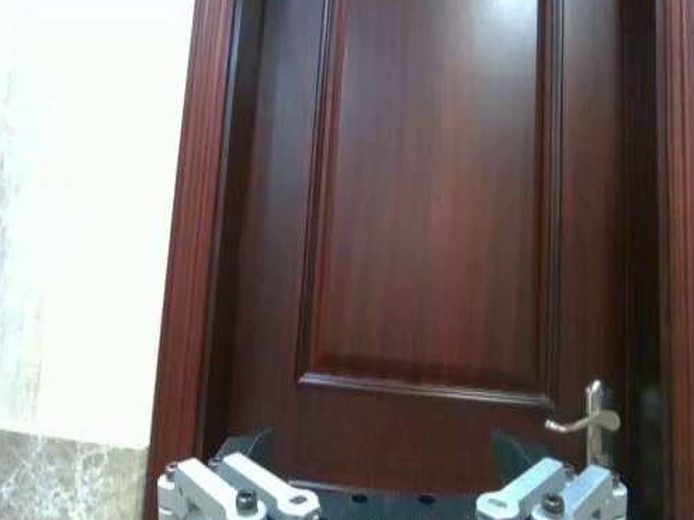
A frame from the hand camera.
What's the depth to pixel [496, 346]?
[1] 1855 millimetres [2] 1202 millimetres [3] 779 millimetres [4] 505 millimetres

3

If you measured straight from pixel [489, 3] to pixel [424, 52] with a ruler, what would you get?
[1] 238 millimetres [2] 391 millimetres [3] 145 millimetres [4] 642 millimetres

3

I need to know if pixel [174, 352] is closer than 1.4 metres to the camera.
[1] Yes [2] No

1

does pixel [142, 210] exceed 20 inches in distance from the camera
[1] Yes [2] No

1

